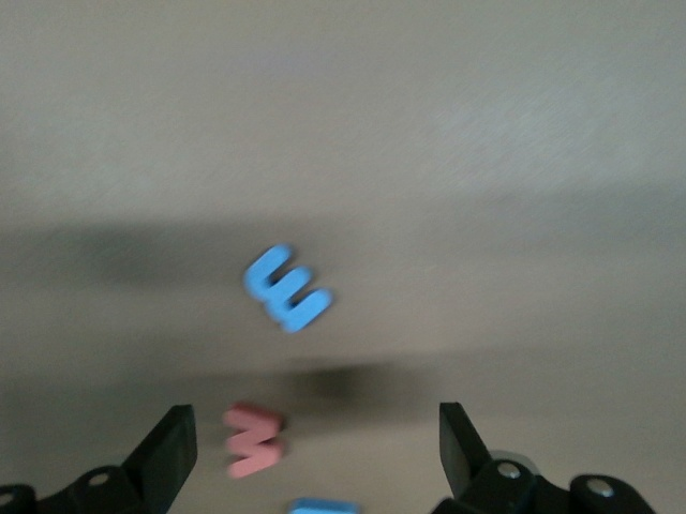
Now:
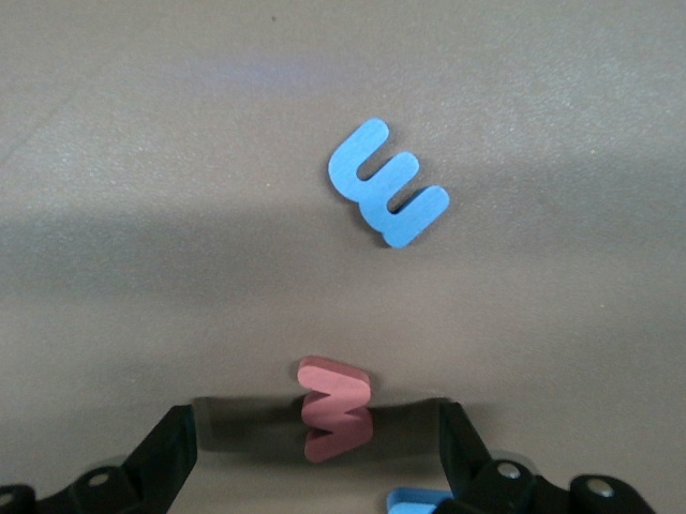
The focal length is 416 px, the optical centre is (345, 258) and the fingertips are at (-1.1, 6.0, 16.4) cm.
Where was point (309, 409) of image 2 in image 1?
[232, 440]
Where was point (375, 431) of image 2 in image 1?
[284, 456]
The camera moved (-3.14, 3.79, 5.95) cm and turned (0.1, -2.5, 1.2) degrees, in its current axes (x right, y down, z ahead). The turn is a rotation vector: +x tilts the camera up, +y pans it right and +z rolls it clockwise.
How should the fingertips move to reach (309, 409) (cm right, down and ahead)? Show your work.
Match in image 1: (232, 440)
Lens distortion: small
Without the rotation = (232, 440) rotated by (-0.1, 2.5, -1.2) degrees = (255, 441)
Disparity in x = 255 - 309 = -54 px
Pixels from centre = 255 - 345 = -90 px
Depth = (focal length · move right - pixels from centre · move ahead) / disparity = (416 · (-3.14) - (-90) · 5.95) / (-54) = (-1306.24 - (-535.5)) / (-54) = -770.74 / (-54) = 14.3 cm
Right of the camera = (x - centre x) · depth / focal length = (309 - 345) · 14.3 / 416 = -1.2 cm
Down from the camera = (y - centre y) · depth / focal length = (409 - 258) · 14.3 / 416 = 5.2 cm
Offset = (right, down, depth) - fingertips = (-1.2, 5.2, 14.3) - (-1.1, 6.0, 16.4) = (-0.1, -0.8, -2.1) cm
Between the fingers? yes
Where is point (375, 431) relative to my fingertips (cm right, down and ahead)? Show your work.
Match in image 1: (284, 456)
Lens distortion: small
Without the rotation = (284, 456) rotated by (-0.1, 2.5, -1.2) degrees = (307, 457)
Disparity in x = 307 - 375 = -68 px
Pixels from centre = 307 - 345 = -38 px
Depth = (focal length · move right - pixels from centre · move ahead) / disparity = (416 · (-3.14) - (-38) · 5.95) / (-68) = (-1306.24 - (-226.1)) / (-68) = -1080.14 / (-68) = 15.9 cm
Right of the camera = (x - centre x) · depth / focal length = (375 - 345) · 15.9 / 416 = 1.1 cm
Down from the camera = (y - centre y) · depth / focal length = (431 - 258) · 15.9 / 416 = 6.6 cm
Offset = (right, down, depth) - fingertips = (1.1, 6.6, 15.9) - (-1.1, 6.0, 16.4) = (2.2, 0.6, -0.5) cm
Between the fingers? maybe
